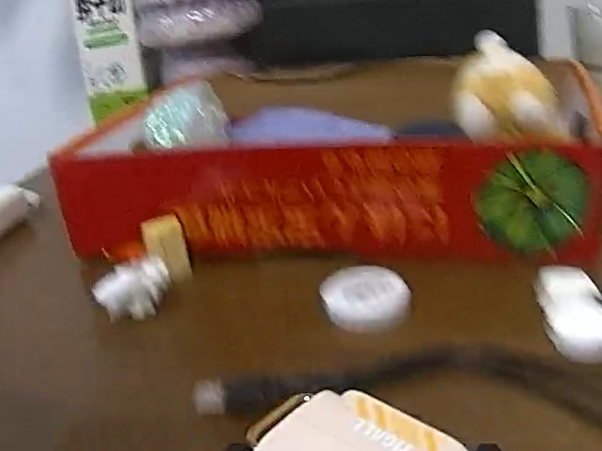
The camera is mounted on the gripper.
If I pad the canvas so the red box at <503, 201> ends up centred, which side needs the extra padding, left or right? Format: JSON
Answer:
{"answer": "right"}
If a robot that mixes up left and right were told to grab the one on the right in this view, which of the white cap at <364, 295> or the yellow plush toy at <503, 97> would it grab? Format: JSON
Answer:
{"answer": "the white cap"}
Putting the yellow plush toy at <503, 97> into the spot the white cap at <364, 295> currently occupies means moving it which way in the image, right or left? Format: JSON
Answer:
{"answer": "left"}
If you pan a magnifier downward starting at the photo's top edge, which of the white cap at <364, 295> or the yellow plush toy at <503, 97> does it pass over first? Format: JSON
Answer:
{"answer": "the yellow plush toy"}
